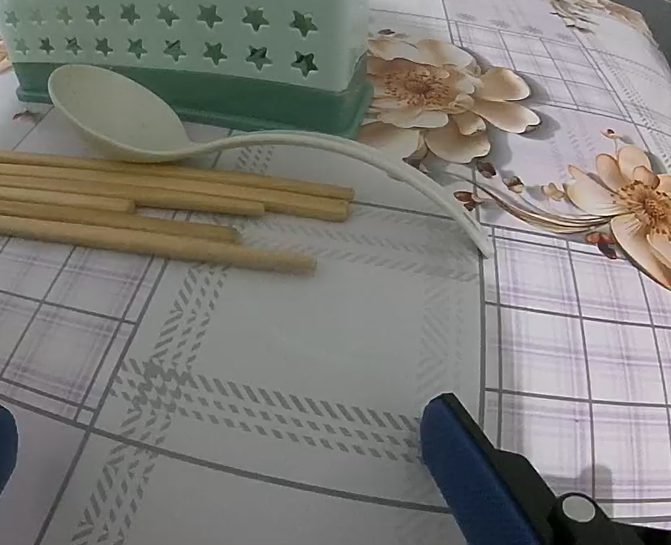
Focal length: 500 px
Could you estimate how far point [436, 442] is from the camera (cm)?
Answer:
roughly 10.6 centimeters
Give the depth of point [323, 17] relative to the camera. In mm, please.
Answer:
roughly 156 millimeters
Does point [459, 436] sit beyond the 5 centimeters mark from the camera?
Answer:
yep
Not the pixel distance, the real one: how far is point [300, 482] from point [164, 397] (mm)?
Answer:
roughly 42 millimeters
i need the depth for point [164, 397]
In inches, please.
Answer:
roughly 4.8 inches
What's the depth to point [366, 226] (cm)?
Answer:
roughly 16.6 centimeters
